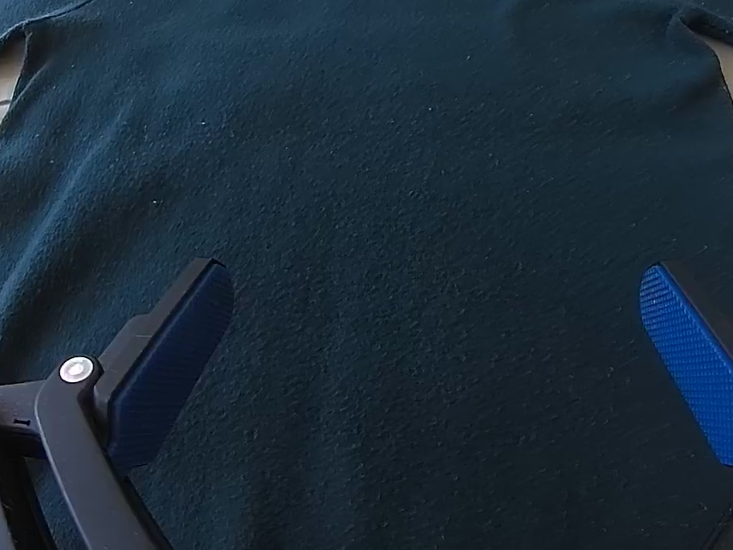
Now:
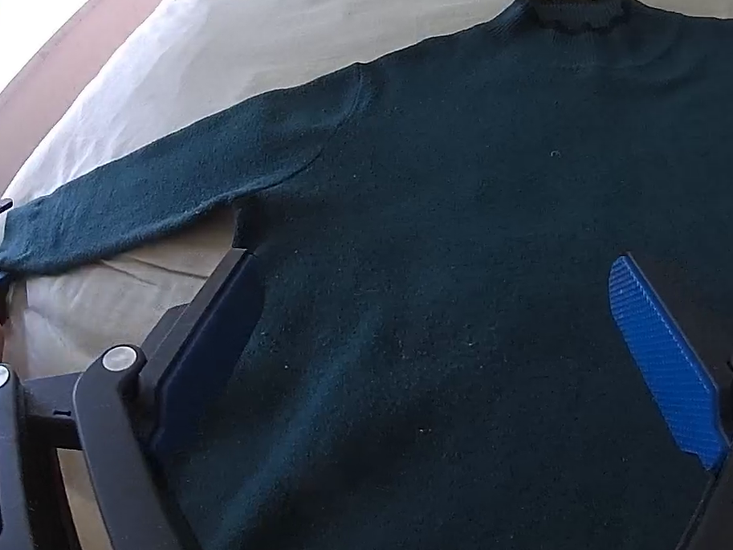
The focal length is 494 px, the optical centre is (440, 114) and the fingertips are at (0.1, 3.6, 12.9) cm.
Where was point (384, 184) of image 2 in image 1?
[151, 3]
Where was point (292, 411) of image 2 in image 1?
[51, 203]
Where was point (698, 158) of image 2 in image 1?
out of view
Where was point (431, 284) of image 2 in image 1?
[177, 79]
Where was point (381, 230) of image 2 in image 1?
[142, 39]
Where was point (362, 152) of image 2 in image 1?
out of view
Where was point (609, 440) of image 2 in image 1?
[322, 208]
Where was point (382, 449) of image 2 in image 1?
[119, 222]
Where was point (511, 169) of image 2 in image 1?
out of view
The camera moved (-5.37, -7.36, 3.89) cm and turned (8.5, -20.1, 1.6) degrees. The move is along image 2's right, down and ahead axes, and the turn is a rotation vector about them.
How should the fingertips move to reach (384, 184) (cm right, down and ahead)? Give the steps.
Match in image 1: (151, 3)
Lens distortion: too large to triangulate
Estimated depth ≈ 33.7 cm
Right of the camera = (x − centre x) × depth / focal length = (384 − 440) × 33.7 / 494 = -3.8 cm
Down from the camera = (y − centre y) × depth / focal length = (184 − 114) × 33.7 / 494 = 4.8 cm
From the fingertips = (right, down, depth) − fingertips = (-3.8, 4.8, 33.7) − (0.1, 3.6, 12.9) = (-3.9, 1.2, 20.8) cm
If I closed now, would that point be between the fingertips? no
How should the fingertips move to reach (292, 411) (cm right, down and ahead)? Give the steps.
Match in image 1: (51, 203)
Lens distortion: too large to triangulate
Estimated depth ≈ 22.8 cm
Right of the camera ≈ -8.2 cm
Down from the camera ≈ 16.4 cm
From the fingertips = (right, down, depth) − fingertips = (-8.2, 16.4, 22.8) − (0.1, 3.6, 12.9) = (-8.3, 12.8, 9.9) cm
If I closed now, would that point be between the fingertips? no
